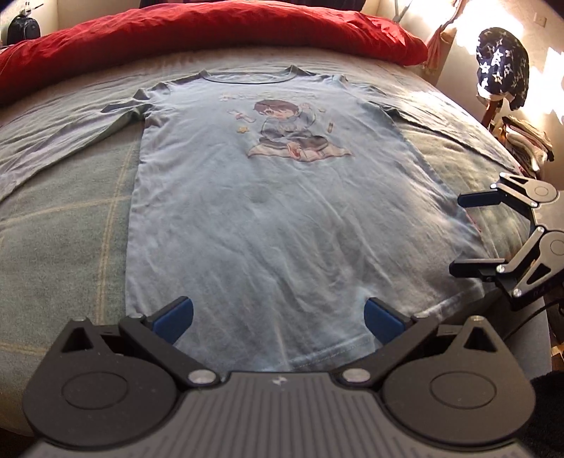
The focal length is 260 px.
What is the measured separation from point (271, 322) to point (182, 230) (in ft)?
0.340

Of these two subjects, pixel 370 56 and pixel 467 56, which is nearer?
pixel 370 56

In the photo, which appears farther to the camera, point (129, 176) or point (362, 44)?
point (362, 44)

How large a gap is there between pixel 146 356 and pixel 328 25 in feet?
3.102

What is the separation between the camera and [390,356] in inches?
2.64

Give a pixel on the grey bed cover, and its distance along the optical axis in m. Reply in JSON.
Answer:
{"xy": [63, 225], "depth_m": 0.192}

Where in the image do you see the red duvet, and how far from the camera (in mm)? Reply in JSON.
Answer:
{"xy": [211, 31], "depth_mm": 557}

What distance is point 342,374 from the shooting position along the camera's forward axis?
0.061 m

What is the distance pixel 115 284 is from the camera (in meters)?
0.170

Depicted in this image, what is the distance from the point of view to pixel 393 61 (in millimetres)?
800

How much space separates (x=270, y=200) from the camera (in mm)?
238

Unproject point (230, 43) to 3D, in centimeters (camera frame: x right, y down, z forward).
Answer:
(-14.3, -57.0, 60.9)

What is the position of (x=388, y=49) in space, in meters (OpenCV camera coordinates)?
(0.417, -0.719, 0.746)

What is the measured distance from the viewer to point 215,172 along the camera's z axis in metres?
0.254

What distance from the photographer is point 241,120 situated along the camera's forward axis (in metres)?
0.320

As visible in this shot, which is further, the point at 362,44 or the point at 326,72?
the point at 362,44

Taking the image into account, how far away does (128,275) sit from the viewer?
0.572 ft

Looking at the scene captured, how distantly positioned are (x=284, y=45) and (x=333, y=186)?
687 millimetres

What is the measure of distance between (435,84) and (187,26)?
198.4 centimetres
